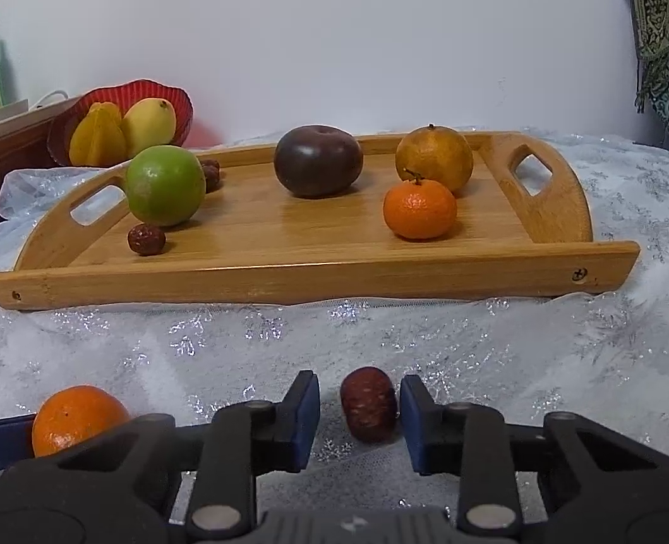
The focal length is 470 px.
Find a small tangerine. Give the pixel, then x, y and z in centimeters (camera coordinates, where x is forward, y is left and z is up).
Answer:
(419,209), at (25.2, -4.6, 3.4)

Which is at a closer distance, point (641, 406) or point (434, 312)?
point (641, 406)

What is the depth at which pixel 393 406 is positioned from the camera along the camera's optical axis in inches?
5.81

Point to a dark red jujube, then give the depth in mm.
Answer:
(369, 412), 145 mm

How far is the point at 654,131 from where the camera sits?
0.660 meters

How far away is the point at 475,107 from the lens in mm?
693

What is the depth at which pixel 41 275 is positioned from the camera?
0.241 metres

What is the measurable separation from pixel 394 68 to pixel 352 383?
0.644m

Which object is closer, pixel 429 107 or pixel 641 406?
pixel 641 406

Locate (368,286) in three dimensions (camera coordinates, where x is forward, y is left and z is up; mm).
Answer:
(216, -16, -7)

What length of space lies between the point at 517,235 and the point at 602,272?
6.5 centimetres

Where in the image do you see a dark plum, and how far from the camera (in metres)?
[318,169], 0.328 metres

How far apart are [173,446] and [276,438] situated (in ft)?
0.070

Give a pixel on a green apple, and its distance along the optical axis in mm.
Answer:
[165, 184], 301 mm

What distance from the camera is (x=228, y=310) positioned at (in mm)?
225

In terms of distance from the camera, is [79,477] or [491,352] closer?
[79,477]

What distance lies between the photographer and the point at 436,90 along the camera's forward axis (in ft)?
2.261

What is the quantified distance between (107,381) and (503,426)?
0.602 ft

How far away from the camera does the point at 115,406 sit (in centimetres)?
15.9

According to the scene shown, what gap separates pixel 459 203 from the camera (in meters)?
0.307

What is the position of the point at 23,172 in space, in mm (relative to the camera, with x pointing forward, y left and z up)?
(466, 374, 117)

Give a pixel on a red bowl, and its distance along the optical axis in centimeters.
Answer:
[122, 122], 55.3 centimeters

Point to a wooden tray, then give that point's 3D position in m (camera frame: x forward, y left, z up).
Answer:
(297, 280), at (0.219, 0.017, -0.004)
